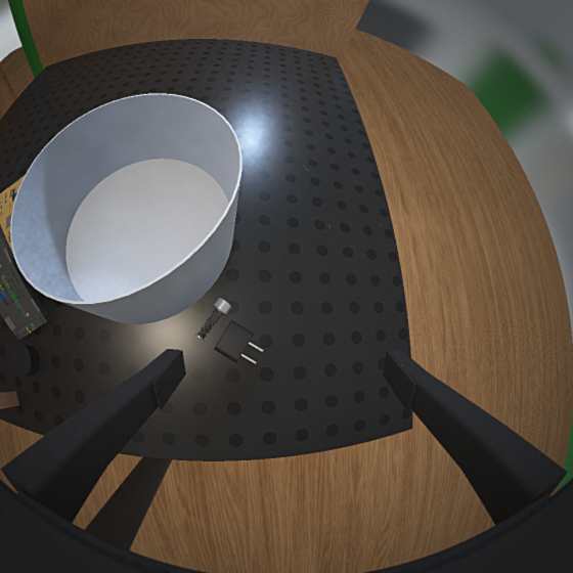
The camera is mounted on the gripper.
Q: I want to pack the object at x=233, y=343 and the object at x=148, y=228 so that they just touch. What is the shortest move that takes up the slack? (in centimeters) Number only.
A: 3.8
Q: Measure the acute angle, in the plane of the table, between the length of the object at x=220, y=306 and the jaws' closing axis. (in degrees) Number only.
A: 57
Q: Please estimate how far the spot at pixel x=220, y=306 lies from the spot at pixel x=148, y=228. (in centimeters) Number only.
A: 11.5
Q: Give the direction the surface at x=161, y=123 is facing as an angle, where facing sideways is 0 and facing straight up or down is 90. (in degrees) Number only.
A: 0
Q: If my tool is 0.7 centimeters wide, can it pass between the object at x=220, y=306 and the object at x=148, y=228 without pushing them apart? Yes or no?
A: yes
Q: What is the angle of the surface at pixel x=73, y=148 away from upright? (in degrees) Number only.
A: 0
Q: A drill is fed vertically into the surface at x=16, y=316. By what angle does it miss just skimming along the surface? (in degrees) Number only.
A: 49
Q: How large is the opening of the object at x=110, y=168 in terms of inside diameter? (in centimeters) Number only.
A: 19.9
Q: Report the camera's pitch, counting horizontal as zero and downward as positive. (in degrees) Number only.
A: 70
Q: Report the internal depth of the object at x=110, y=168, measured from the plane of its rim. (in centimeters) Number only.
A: 9.7
